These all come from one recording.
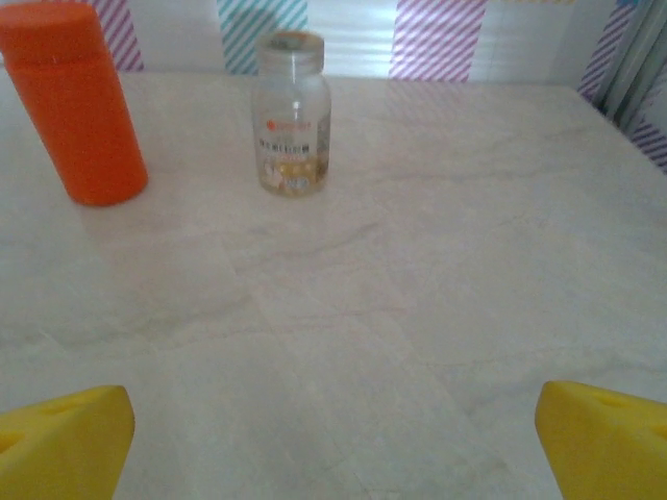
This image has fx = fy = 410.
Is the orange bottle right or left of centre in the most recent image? left
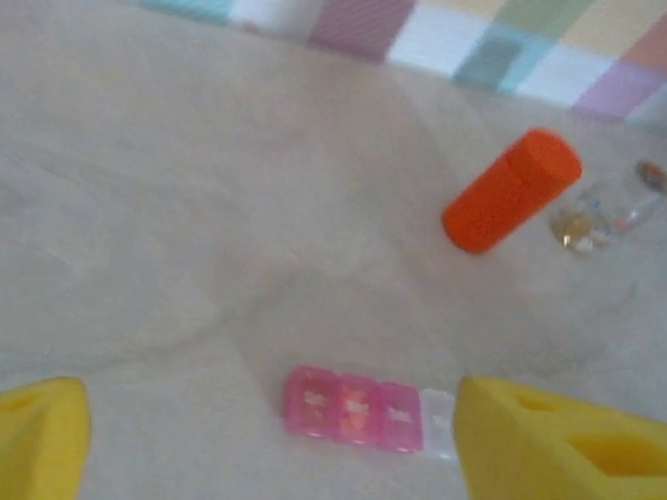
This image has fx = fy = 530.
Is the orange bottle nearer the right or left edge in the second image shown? right
